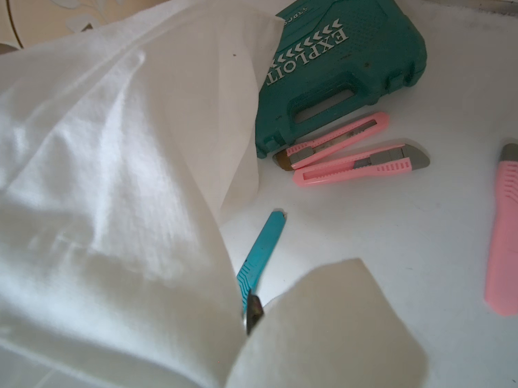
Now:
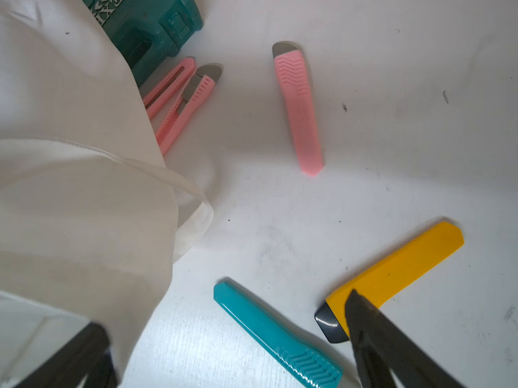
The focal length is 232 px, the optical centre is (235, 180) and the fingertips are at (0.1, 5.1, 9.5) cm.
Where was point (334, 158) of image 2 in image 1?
out of view
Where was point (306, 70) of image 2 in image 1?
out of view
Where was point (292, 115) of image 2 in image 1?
[502, 240]
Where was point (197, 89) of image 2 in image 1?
[389, 163]
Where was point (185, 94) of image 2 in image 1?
[374, 157]
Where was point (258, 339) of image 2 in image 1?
out of view
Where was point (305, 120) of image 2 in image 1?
out of view
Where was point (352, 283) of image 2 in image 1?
out of view
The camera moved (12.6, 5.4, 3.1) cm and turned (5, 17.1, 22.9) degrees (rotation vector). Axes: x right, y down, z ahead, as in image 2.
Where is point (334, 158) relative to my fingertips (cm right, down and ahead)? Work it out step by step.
Match in image 1: out of view, so can't triangulate
Depth ≈ 26.0 cm
Right of the camera ≈ 11.0 cm
Down from the camera ≈ -2.3 cm
From the fingertips = (right, down, depth) − fingertips = (11.0, -2.3, 26.0) − (0.1, 5.1, 9.5) = (10.9, -7.4, 16.5) cm
Between the fingers? no
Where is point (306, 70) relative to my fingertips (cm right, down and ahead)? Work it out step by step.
Match in image 1: out of view, so can't triangulate
Depth ≈ 27.7 cm
Right of the camera ≈ 8.5 cm
Down from the camera ≈ -12.3 cm
From the fingertips = (right, down, depth) − fingertips = (8.5, -12.3, 27.7) − (0.1, 5.1, 9.5) = (8.4, -17.4, 18.2) cm
Between the fingers? no
